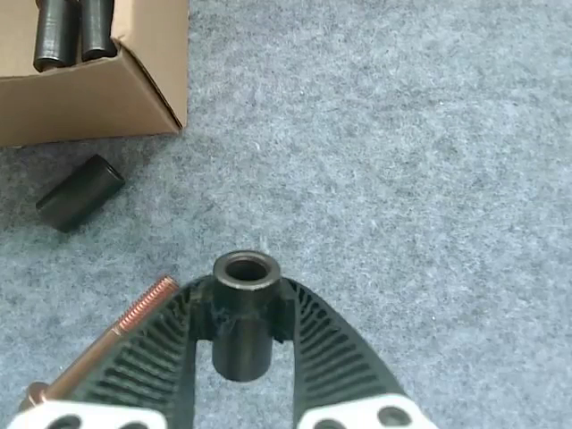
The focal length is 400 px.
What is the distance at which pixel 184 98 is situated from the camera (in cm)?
18.8

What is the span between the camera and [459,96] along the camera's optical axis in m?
0.18

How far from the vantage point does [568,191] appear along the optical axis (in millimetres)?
170

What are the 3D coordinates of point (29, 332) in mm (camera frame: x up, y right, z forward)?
(-52, -104, 170)

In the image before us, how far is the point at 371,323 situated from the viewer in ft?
0.54

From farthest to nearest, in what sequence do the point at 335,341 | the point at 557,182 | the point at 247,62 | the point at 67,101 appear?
the point at 247,62 → the point at 557,182 → the point at 67,101 → the point at 335,341

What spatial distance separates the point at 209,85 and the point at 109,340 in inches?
4.70

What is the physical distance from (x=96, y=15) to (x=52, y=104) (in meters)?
0.06

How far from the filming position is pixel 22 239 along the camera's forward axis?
181 mm

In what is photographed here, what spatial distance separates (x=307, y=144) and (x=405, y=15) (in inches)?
3.19

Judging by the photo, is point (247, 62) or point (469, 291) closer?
point (469, 291)

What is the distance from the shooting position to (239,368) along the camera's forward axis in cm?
11.6

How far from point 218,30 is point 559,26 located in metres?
0.16

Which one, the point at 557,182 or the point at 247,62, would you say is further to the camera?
the point at 247,62

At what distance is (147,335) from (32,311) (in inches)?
4.17

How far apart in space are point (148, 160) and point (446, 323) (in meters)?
0.14

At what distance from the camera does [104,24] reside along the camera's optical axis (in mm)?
184

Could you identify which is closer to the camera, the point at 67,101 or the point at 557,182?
the point at 67,101

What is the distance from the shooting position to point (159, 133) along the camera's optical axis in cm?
18.9

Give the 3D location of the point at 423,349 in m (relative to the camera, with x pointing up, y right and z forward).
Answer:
(-0.055, 0.056, 0.159)

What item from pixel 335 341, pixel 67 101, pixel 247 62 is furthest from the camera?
pixel 247 62

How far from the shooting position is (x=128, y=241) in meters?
0.18

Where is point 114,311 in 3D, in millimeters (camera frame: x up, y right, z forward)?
(-43, -68, 170)
